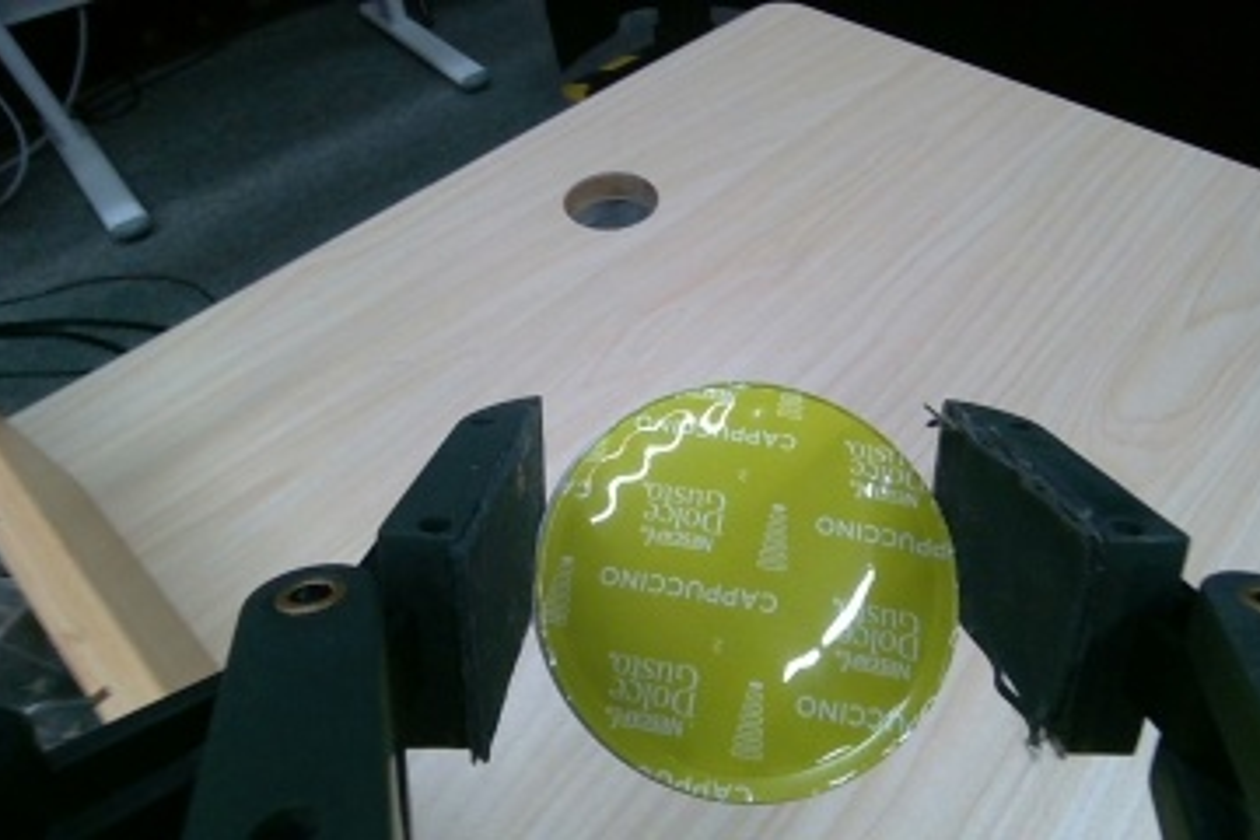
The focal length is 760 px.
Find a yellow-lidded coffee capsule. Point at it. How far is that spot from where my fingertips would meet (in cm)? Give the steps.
Where the fingertips would meet: at (740, 470), depth ≈ 11.4 cm
Yellow-lidded coffee capsule: at (750, 586), depth ≈ 8.7 cm
Ahead = object depth − fingertip depth = 8.7 − 11.4 = -2.7 cm
Right of the fingertips ≈ -0.1 cm
Down from the fingertips ≈ 1.2 cm
Straight-line distance = √(ahead² + right² + down²) = √((-2.7)² + (-0.1)² + 1.2²) = 3.0 cm
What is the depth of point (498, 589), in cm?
8.0
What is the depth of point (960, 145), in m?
0.42
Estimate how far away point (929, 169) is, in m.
0.41
